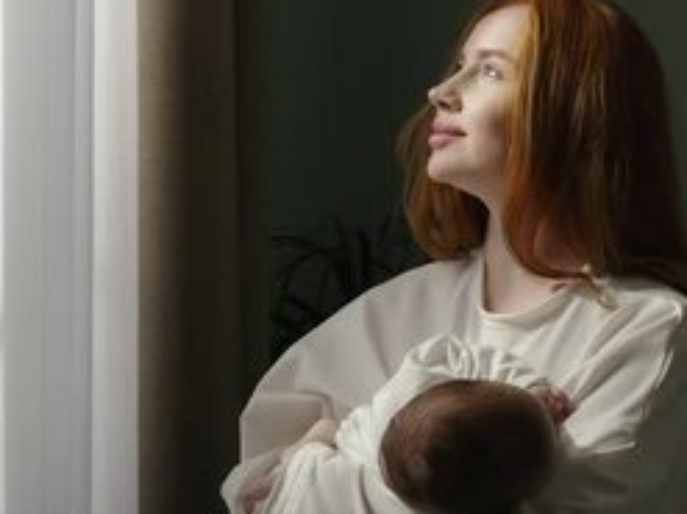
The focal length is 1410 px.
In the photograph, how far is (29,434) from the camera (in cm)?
172

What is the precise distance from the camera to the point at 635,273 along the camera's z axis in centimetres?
135

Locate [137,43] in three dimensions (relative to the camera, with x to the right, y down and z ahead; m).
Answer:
(-0.29, -0.30, 1.99)

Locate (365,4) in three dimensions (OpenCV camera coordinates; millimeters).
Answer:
(42, -506, 2887)

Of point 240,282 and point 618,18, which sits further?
point 240,282

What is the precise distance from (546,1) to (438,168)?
19 centimetres

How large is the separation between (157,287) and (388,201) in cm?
99

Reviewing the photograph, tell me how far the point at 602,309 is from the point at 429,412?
270 mm

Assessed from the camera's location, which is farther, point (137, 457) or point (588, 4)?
point (137, 457)

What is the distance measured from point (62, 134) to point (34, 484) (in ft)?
1.47

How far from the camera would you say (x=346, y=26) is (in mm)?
2873

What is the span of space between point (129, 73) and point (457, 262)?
698 millimetres

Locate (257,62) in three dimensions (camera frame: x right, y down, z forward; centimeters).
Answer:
(-13, -30, 219)

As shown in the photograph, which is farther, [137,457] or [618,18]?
[137,457]

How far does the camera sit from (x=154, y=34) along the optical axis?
1978 mm

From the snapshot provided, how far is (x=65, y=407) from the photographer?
1.80 m

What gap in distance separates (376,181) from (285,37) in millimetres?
360

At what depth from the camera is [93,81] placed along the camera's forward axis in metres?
1.91

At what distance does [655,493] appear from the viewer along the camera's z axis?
4.01 feet

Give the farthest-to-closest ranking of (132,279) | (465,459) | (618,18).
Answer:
(132,279) → (618,18) → (465,459)

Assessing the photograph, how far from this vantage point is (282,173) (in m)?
2.71

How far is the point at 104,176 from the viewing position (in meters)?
1.98

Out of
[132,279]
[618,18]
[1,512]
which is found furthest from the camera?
[132,279]
